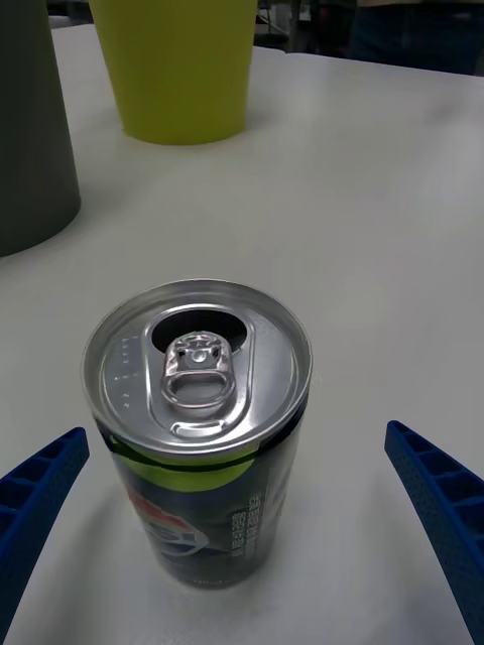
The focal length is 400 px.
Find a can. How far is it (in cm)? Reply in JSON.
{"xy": [202, 413], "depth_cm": 8.4}
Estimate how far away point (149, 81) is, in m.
0.410
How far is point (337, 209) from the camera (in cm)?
35.9
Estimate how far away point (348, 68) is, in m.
0.750
